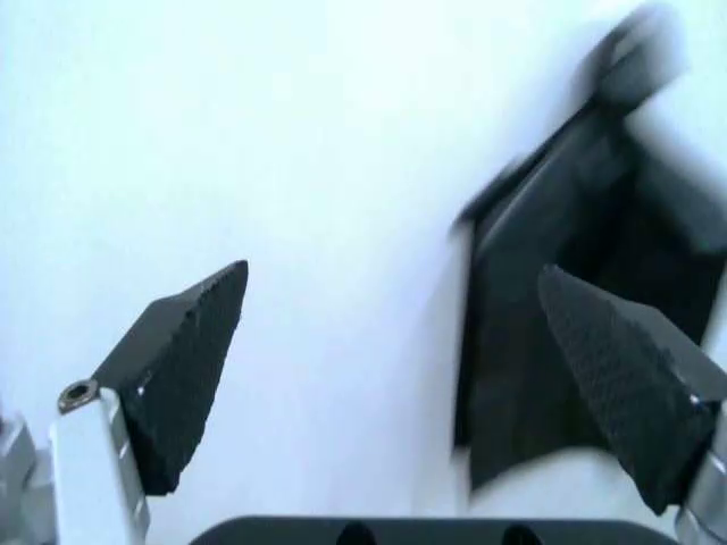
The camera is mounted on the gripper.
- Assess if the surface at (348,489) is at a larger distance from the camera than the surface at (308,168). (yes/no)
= yes
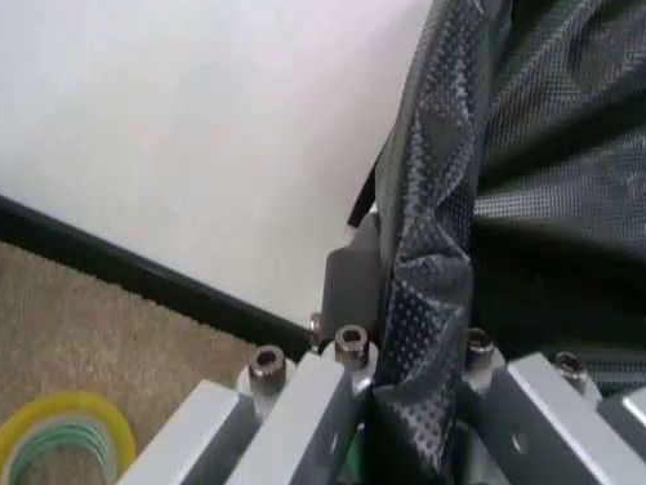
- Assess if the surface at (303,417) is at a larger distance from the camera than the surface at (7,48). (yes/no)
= no
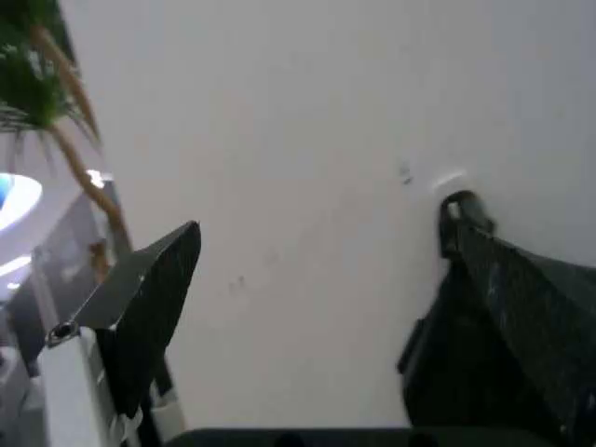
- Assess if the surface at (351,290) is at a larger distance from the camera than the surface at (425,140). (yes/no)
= yes
